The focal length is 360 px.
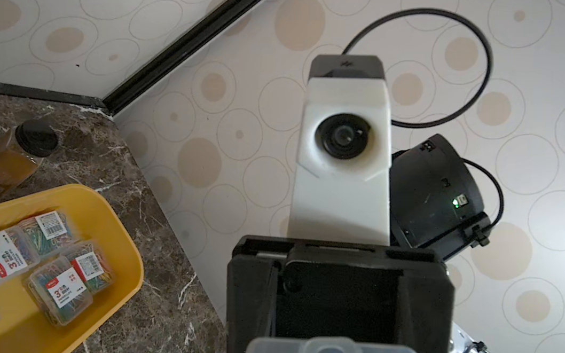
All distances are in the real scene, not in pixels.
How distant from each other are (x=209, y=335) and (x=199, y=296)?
2.82 inches

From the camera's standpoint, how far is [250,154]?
0.774 meters

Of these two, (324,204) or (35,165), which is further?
(35,165)

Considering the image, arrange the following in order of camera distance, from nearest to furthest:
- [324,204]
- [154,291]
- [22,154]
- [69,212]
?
1. [324,204]
2. [22,154]
3. [69,212]
4. [154,291]

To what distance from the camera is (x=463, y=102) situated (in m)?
0.669

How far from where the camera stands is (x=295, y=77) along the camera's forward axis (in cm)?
73.9

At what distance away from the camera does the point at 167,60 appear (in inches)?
30.50

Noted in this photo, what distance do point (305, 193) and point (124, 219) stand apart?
566mm

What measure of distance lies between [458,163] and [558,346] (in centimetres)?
66.5

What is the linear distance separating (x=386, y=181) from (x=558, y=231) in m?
0.674

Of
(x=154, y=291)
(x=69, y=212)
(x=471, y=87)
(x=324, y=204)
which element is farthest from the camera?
(x=471, y=87)

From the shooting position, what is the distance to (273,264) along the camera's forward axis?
15.7cm

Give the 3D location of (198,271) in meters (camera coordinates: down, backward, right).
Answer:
(0.201, -0.825, -0.191)

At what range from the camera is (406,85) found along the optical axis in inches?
27.16

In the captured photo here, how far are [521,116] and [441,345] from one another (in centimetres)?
66.8

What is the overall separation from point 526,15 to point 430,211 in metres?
0.609

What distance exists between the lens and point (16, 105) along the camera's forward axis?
1.844 feet

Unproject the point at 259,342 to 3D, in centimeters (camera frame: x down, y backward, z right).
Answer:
(4.2, -9.8, -0.6)

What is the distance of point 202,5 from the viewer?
70.7 centimetres

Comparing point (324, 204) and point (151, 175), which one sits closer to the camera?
point (324, 204)

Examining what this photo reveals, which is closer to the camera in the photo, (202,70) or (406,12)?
(406,12)

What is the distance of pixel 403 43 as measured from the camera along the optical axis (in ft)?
2.248

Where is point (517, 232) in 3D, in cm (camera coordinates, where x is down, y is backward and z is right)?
(9.8, -66.3, 43.9)
